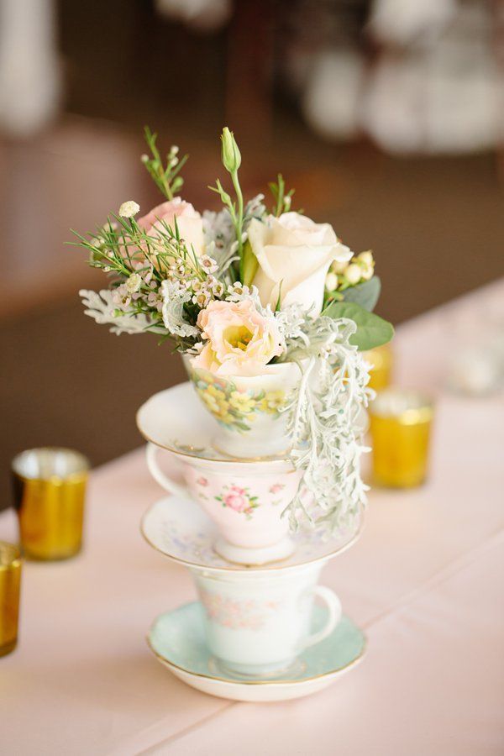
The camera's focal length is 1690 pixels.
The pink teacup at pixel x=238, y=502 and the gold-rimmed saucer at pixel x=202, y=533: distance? I get 7.4 cm.
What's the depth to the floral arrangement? The camera is 98.8 cm from the floral arrangement.
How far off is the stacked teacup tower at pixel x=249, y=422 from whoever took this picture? Depth: 106.5 cm.
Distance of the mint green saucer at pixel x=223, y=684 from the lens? The depth is 108.8 cm.
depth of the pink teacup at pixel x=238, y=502 Looks like 107.9 cm.
